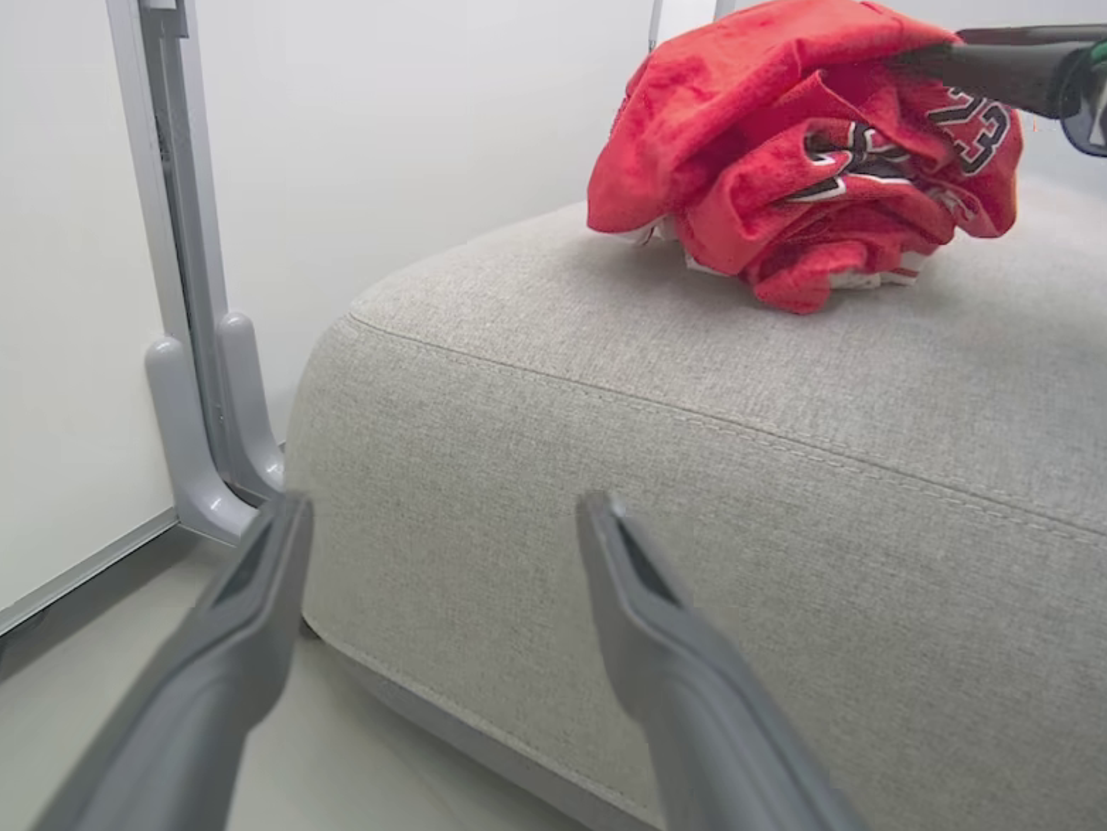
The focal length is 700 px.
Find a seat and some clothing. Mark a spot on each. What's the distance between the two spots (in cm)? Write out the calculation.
Seat: at (835, 470), depth ~ 26.6 cm
Clothing: at (809, 156), depth ~ 29.2 cm
Difference in the image plane ~ 13.3 cm
Depth difference = 29.2 - 26.6 = 2.6 cm
Distance = sqrt(difference in the image plane**2 + depth difference**2) = sqrt(13.3**2 + 2.6**2) = 13.6 cm
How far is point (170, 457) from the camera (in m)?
0.642
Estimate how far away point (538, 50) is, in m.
0.982
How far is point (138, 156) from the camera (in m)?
0.527
